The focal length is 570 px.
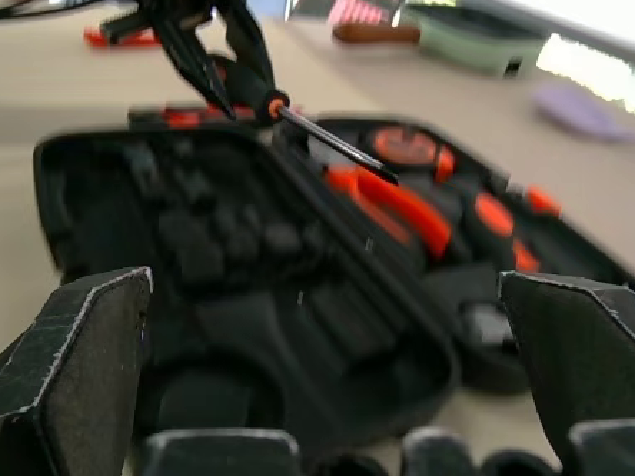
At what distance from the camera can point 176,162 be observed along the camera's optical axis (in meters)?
0.342

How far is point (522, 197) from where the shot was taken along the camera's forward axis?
0.372 m

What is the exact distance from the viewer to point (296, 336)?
24.0 centimetres

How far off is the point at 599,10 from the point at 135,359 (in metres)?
0.994

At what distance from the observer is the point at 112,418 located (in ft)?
0.249

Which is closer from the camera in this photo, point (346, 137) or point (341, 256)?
point (341, 256)

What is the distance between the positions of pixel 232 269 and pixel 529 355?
0.193 m

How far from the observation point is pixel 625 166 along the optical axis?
54.1 cm

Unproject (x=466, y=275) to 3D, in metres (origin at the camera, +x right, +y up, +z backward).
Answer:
(0.076, -0.019, -0.291)

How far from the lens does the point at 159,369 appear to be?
21.0cm

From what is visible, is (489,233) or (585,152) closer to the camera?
(489,233)

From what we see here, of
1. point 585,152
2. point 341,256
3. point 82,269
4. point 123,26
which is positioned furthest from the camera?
point 585,152

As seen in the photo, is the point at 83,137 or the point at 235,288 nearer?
the point at 235,288

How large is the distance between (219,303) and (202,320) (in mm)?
13

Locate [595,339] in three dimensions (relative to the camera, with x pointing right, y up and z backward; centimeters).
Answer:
(3.7, -1.3, -7.5)

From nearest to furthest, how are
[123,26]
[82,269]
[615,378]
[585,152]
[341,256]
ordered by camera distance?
[615,378] < [82,269] < [341,256] < [123,26] < [585,152]

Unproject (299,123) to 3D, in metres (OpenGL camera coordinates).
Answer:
(-0.012, 0.078, -0.392)

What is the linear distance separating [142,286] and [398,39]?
674 mm

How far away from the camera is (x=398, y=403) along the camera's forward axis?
0.223 metres

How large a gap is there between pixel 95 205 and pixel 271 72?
0.502ft

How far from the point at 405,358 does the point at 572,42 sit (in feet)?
2.857

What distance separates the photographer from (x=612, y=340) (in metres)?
0.071

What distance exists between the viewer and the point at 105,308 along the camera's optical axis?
3.06 inches
